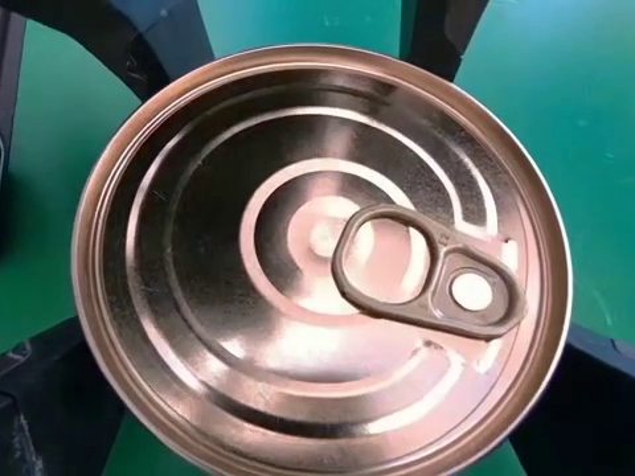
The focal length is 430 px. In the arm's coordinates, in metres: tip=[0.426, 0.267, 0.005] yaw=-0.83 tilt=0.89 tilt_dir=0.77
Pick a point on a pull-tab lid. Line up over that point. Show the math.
Pull-tab lid: pixel (322, 251)
Where the gripper would land: (316, 311)
Error right in the image ≈ 0.001 m
Error up in the image ≈ 0.002 m
Image right, in the arm's axes = (cos(yaw), sin(yaw)) = (cos(-0.83), sin(-0.83)) = (0.675, -0.738)
Image up, in the arm's axes = (-sin(yaw), cos(yaw)) = (0.738, 0.675)
Move = error right * image right + error up * image up = 0.001 * (0.675, -0.738) + 0.002 * (0.738, 0.675) = (0.002, 0.001) m
New position = tip + move = (0.426, 0.267) + (0.002, 0.001) = (0.428, 0.268) m
Distance to move = sqrt(0.002^2 + 0.001^2) = 0.002 m
Lined up before the move (within 0.02 m)? 0.002 < 0.02, so yes
